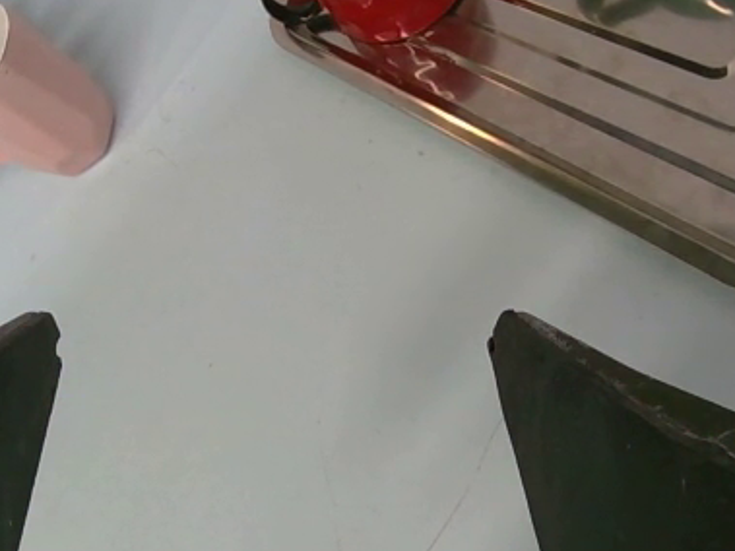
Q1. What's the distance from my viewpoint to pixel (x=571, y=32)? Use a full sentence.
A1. Pixel (x=571, y=32) has a depth from the camera of 15.8 inches.

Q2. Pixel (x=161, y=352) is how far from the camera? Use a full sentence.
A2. In this image, the depth of pixel (x=161, y=352) is roughly 17.4 inches.

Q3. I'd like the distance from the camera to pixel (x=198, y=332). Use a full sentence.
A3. The estimated depth of pixel (x=198, y=332) from the camera is 17.1 inches.

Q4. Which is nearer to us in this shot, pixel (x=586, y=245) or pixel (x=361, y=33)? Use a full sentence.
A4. In this photo, of pixel (x=586, y=245) and pixel (x=361, y=33), the one closer to the camera is pixel (x=586, y=245).

